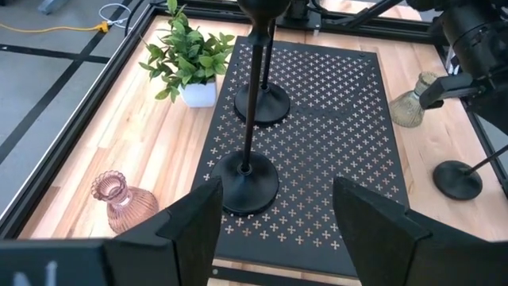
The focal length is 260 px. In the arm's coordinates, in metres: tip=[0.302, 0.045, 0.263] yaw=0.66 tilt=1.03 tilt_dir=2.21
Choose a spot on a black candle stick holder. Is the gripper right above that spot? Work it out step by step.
Black candle stick holder: at (246, 170)
Where the gripper would land: (264, 270)
Gap right in the image ≈ -0.017 m
Gap up in the image ≈ 0.075 m
Image right, in the arm's axes = (cos(yaw), sin(yaw)) = (cos(0.66), sin(0.66)) = (0.790, 0.613)
Image up, in the arm's axes = (-sin(yaw), cos(yaw)) = (-0.613, 0.790)
Move = gap right × image right + gap up × image up = -0.017 × (0.790, 0.613) + 0.075 × (-0.613, 0.790) = (-0.059, 0.049) m
Goal = tip + move = (0.302, 0.045) + (-0.059, 0.049) = (0.243, 0.094) m
Length of the move = √((-0.059)² + 0.049²) = 0.077 m
Lined up (within 0.02 m)? 0.077 ≥ 0.02, so no
